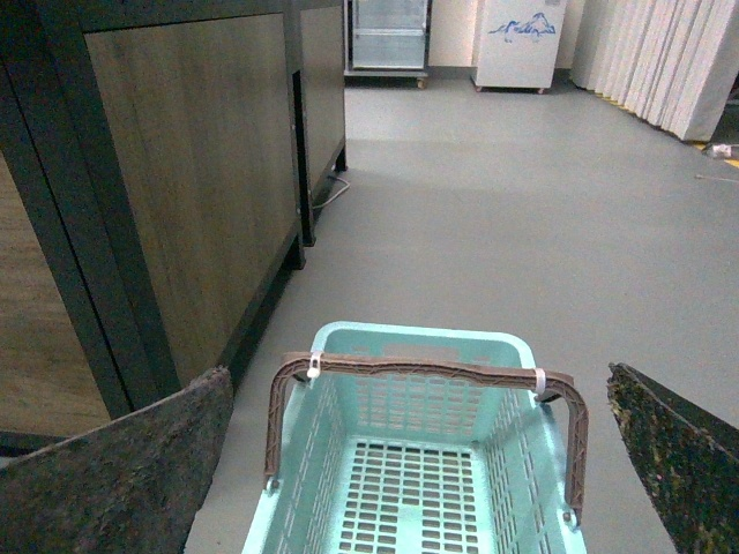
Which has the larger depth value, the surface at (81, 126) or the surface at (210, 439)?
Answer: The surface at (81, 126)
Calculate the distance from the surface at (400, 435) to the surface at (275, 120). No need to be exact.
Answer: 615 mm
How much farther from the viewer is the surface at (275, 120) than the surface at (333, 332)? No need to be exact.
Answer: 273 mm
